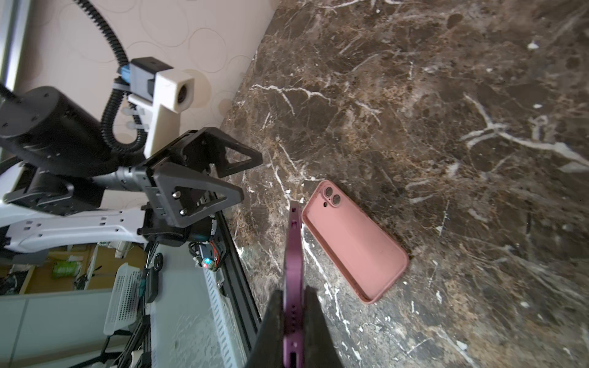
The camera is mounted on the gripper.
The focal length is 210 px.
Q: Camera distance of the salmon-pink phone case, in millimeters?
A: 246
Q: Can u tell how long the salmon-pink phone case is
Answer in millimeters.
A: 151
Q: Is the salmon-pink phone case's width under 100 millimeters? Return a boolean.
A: True
